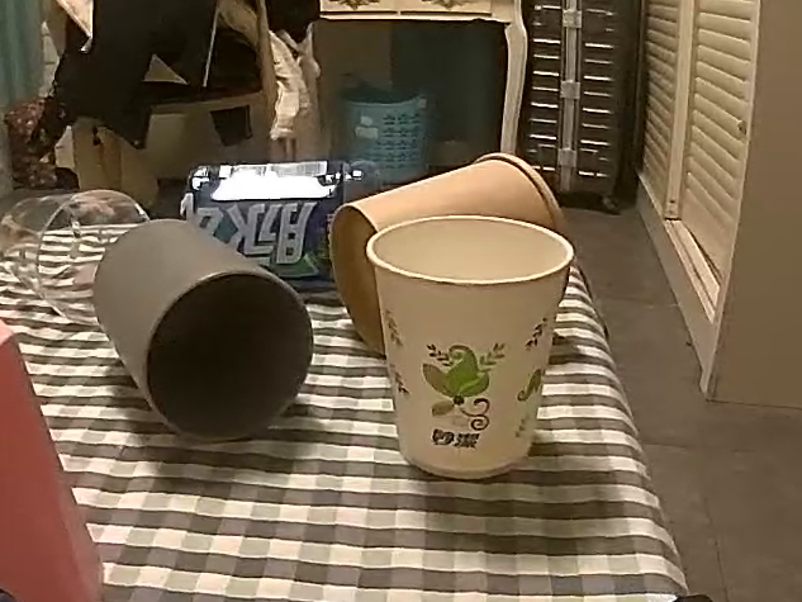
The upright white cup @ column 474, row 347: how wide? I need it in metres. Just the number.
0.06

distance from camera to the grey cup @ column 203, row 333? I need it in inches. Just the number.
14

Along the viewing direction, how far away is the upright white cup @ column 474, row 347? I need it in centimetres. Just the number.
25

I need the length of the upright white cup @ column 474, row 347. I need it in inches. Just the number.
4

